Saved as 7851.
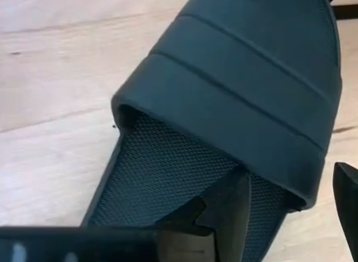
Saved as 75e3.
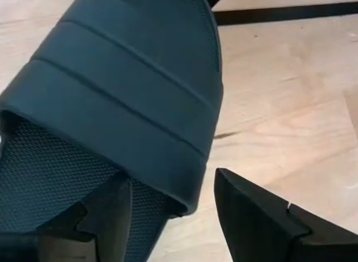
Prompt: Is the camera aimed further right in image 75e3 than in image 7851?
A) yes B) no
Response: A) yes

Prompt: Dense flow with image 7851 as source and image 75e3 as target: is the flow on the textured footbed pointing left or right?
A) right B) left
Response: B) left

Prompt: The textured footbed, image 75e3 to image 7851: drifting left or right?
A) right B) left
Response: A) right

